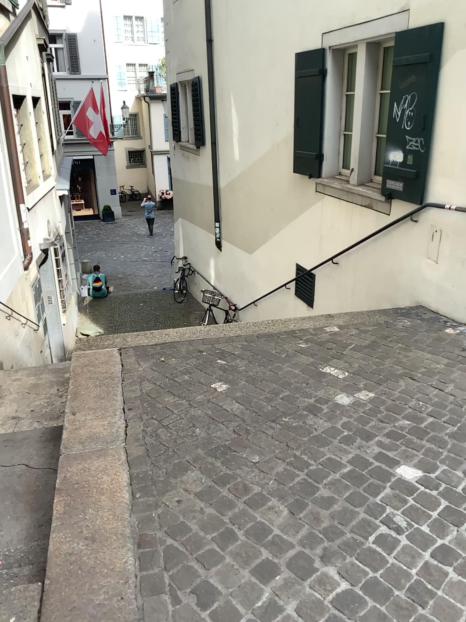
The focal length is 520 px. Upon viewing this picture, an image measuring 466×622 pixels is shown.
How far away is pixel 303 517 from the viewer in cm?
209

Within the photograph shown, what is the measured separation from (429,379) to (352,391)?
0.51m

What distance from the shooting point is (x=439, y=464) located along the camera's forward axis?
7.82 feet

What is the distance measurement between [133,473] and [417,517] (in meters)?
1.25

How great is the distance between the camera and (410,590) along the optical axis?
69.6 inches

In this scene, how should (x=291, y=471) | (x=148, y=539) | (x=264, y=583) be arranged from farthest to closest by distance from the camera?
(x=291, y=471)
(x=148, y=539)
(x=264, y=583)

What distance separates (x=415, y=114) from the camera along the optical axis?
428 cm

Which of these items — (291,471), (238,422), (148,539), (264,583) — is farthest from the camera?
(238,422)

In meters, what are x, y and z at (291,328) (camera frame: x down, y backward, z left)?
(0.19, -4.10, -0.47)

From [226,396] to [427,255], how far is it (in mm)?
2306

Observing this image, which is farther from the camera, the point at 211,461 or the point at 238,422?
the point at 238,422

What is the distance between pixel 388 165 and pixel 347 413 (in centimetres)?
268

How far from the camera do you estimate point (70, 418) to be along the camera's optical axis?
116 inches

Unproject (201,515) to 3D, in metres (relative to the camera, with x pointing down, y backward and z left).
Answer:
(0.87, -2.12, 0.13)

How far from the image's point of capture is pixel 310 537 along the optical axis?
1997 mm

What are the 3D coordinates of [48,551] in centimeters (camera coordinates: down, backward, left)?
(96, -200, 71)

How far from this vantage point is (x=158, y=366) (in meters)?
3.52

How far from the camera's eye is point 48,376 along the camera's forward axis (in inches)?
192

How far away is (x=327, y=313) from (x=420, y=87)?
6.56 ft

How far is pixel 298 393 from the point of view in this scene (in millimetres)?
3076

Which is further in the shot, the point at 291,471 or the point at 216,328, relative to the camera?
the point at 216,328

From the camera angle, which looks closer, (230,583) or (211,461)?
(230,583)

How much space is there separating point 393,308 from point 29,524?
3244mm
